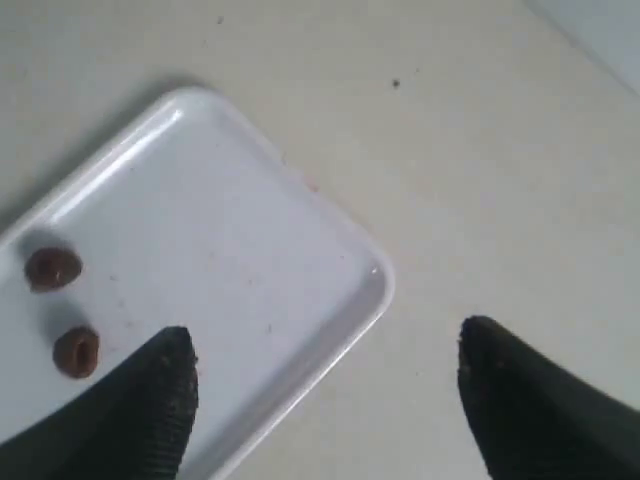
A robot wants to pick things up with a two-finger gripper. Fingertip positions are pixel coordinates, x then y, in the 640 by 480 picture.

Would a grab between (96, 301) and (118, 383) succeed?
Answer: No

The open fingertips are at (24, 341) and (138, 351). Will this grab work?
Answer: Yes

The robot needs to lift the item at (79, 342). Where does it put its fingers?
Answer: [[67, 312], [96, 392]]

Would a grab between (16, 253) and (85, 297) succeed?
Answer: Yes

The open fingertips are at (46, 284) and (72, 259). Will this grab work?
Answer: No

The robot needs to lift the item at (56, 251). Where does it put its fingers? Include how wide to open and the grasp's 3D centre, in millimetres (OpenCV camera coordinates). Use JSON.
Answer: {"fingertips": [[53, 308], [59, 231]], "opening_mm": 45, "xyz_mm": [-154, 29, 294]}

